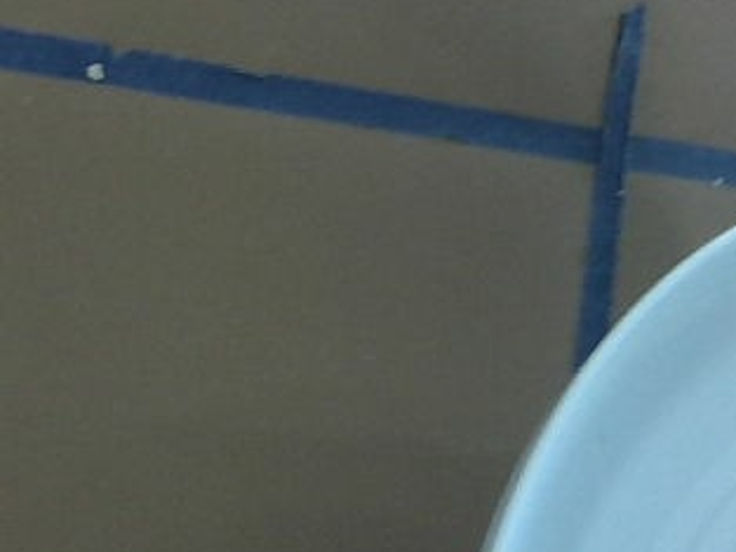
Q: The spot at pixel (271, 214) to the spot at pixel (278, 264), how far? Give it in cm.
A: 1.2
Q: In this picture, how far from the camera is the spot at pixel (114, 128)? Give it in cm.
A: 25.2
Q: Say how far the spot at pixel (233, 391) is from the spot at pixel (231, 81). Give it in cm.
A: 7.3
